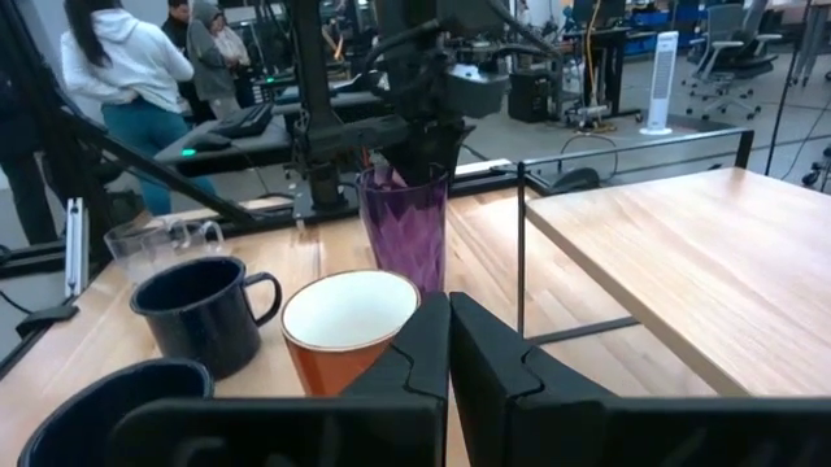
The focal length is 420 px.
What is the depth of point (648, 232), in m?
0.27
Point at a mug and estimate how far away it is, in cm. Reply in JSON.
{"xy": [68, 441], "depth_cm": 25.3}
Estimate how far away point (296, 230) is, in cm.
71.3
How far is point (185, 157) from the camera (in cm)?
105.8
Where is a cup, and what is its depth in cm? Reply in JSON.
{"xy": [188, 309], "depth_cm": 35.9}
